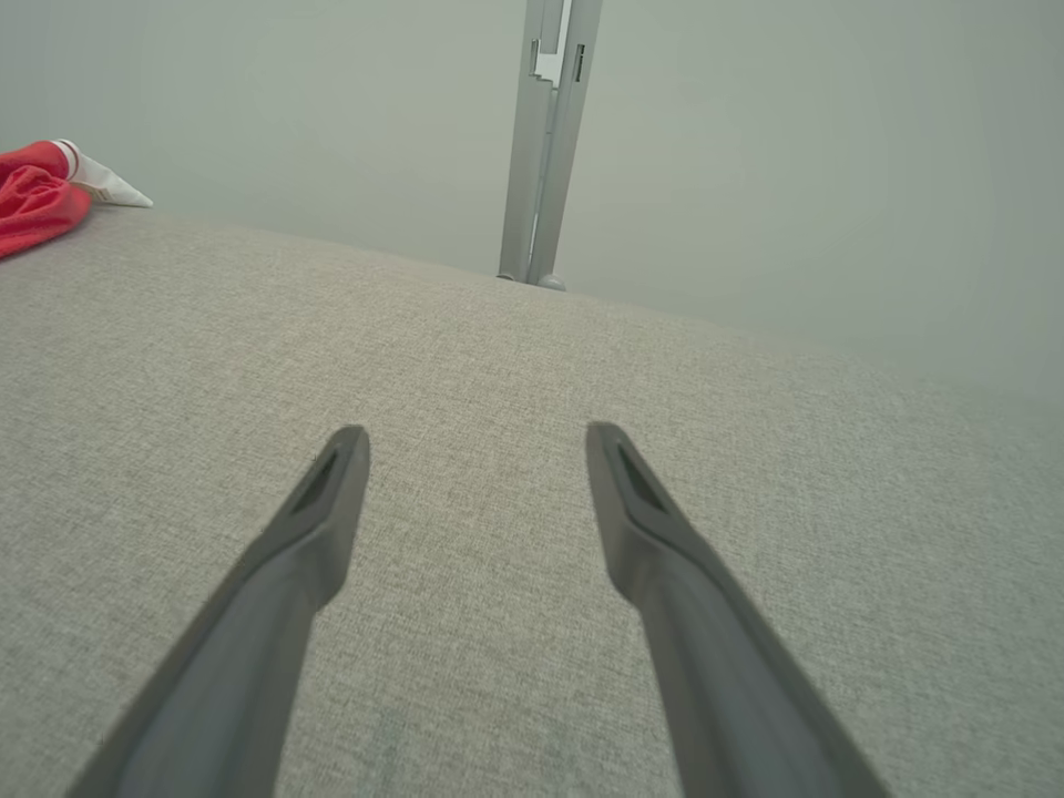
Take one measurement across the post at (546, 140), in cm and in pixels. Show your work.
Physical size ≈ 6.8 cm
Edges: (512, 136), (576, 144)
Size in pixels = √((576 − 512)² + (144 − 136)²) = 64 px
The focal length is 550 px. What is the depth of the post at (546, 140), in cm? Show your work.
Depth = focal length × physical size ÷ size in pixels = 550 × 6.8 ÷ 64 = 58.4 cm
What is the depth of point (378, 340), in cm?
29.4
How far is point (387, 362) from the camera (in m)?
0.28
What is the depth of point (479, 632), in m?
0.17
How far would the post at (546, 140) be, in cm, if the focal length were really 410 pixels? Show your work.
Depth = focal length × physical size ÷ size in pixels = 410 × 6.8 ÷ 64 = 43.6 cm
